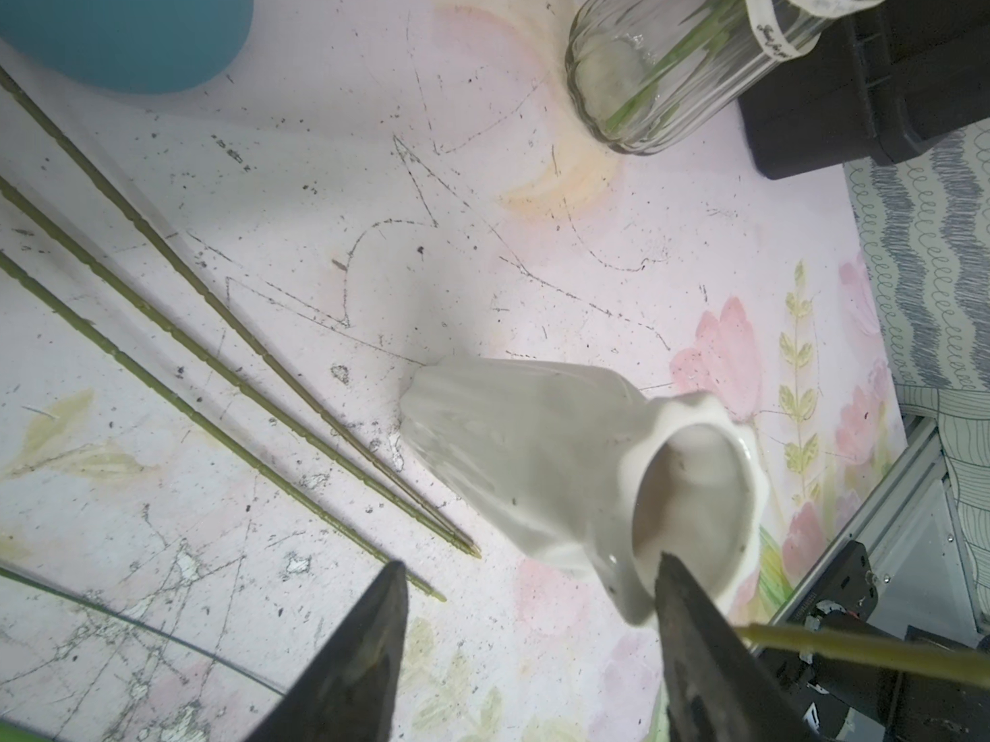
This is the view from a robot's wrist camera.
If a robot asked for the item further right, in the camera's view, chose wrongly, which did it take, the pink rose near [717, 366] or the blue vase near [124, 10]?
The blue vase
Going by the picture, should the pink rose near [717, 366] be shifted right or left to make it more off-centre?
Right
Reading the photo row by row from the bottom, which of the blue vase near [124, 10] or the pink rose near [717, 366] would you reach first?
The pink rose
